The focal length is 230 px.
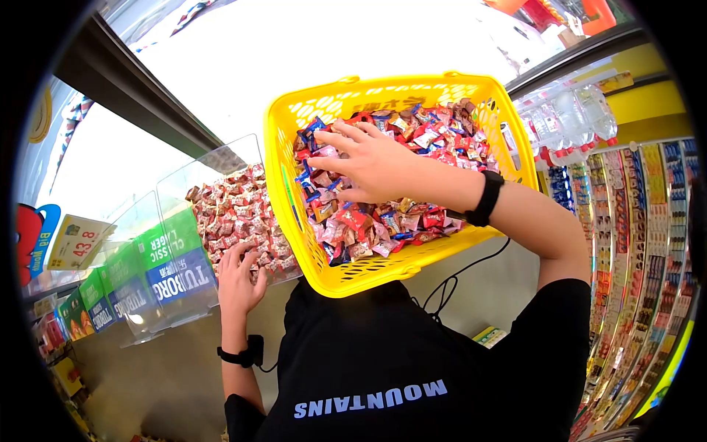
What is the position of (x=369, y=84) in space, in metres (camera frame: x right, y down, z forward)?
(0.012, -0.226, 0.300)

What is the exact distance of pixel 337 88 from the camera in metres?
0.29

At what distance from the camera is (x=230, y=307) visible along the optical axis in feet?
1.18

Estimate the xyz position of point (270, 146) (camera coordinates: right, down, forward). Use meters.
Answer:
(-0.125, -0.114, 0.275)

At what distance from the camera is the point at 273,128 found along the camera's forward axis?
0.28 m

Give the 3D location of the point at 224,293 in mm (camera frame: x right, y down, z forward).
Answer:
(-270, 125, 371)

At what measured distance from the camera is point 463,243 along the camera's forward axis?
335 mm

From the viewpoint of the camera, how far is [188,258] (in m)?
0.46

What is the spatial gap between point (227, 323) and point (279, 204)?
0.27 meters

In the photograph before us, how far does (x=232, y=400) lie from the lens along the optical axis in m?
0.25

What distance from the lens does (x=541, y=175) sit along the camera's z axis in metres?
2.13

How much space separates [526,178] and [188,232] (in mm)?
796

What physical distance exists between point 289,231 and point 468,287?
1.99 m

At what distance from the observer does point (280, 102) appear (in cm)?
27.1

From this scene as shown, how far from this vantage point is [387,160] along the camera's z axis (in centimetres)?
28.0

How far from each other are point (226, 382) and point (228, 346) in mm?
85

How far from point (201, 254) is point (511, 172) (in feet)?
2.50

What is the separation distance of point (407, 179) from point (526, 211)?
6.36 inches
